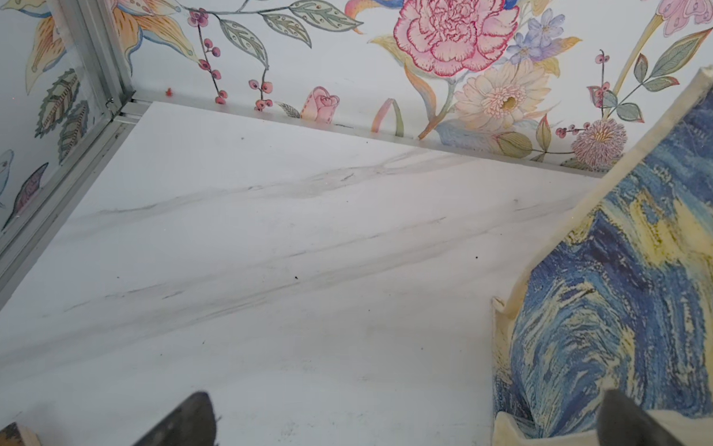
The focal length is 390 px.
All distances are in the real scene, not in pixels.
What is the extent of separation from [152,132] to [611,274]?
51.3 cm

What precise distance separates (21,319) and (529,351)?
16.36 inches

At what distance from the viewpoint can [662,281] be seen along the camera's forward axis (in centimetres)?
18.1

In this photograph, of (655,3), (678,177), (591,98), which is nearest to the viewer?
(678,177)

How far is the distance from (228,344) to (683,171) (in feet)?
1.172

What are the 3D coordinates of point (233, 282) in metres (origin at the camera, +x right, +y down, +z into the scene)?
(-0.116, 0.052, 0.404)

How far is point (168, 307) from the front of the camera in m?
0.382

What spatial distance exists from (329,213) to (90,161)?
0.281 metres

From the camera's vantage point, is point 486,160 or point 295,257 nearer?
point 295,257

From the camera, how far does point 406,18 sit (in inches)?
18.46

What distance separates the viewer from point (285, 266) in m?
0.420

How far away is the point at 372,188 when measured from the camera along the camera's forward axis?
0.499m

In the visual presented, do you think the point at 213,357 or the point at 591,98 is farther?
the point at 591,98

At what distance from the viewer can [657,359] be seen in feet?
0.585

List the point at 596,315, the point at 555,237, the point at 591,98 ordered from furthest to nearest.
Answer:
the point at 591,98 > the point at 555,237 > the point at 596,315

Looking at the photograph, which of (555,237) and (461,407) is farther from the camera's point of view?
(461,407)

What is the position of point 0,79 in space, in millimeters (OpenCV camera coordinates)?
(-344, -134, 424)

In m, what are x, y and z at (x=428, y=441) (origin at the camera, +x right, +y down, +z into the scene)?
(0.063, 0.171, 0.334)

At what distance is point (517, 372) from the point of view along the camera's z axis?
1.062 ft

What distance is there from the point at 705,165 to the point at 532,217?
1.133 ft

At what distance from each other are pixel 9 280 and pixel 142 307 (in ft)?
0.371

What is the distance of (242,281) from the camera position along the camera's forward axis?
0.404 meters

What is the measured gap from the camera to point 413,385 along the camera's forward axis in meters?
0.360
